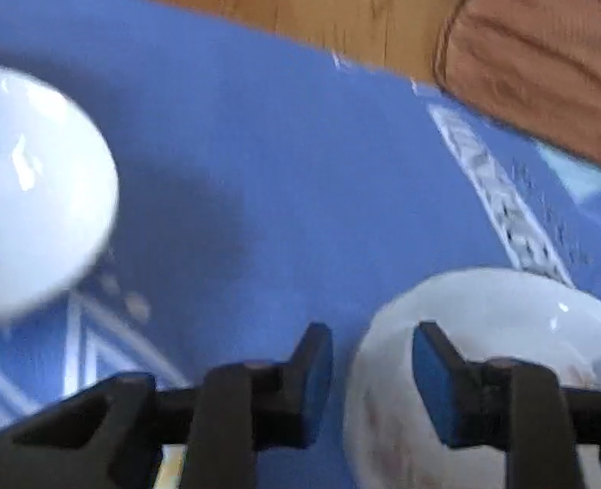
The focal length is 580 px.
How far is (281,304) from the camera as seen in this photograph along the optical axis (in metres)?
0.200

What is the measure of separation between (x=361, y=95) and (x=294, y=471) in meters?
0.259

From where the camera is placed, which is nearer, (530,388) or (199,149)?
(530,388)

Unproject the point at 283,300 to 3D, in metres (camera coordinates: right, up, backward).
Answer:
(-0.006, -0.020, -0.202)

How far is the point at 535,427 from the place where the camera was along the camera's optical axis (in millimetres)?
75

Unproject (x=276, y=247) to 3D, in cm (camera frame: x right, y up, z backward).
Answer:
(-0.9, -0.1, -22.2)

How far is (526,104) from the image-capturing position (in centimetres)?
45.2

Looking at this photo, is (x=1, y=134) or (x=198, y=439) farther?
(x=1, y=134)

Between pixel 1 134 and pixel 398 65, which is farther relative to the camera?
pixel 398 65

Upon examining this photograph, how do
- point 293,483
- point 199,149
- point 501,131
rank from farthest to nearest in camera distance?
1. point 501,131
2. point 199,149
3. point 293,483

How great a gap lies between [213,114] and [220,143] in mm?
25

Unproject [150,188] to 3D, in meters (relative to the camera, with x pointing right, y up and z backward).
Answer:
(-0.059, 0.021, -0.218)

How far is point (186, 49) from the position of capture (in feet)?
1.030

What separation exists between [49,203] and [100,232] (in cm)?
2.8

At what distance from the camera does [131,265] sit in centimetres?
18.3

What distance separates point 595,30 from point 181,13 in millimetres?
359

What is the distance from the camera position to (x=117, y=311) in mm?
166

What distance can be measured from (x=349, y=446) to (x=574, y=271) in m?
0.191

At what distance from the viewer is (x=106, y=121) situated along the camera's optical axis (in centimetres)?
23.7

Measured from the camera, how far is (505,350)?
0.180m

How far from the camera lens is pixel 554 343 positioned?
0.598ft

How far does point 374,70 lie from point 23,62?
24.6 cm

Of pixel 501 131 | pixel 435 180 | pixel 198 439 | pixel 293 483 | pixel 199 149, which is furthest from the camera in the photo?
pixel 501 131
